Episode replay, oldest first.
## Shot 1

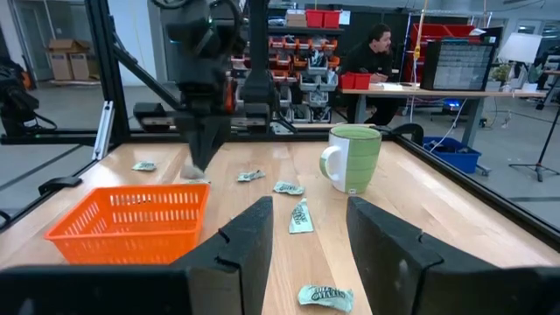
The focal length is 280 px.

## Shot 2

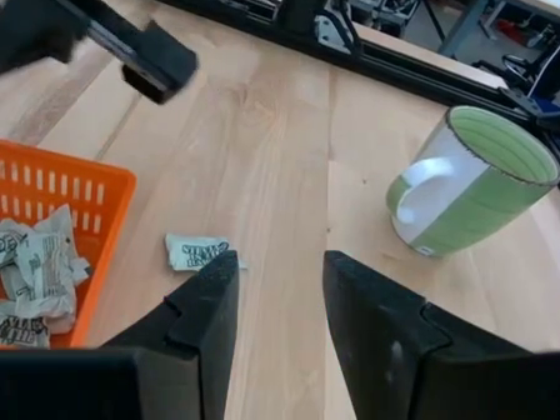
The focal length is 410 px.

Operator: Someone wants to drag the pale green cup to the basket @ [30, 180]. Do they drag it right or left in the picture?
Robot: left
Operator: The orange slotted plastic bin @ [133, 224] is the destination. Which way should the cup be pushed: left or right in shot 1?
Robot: left
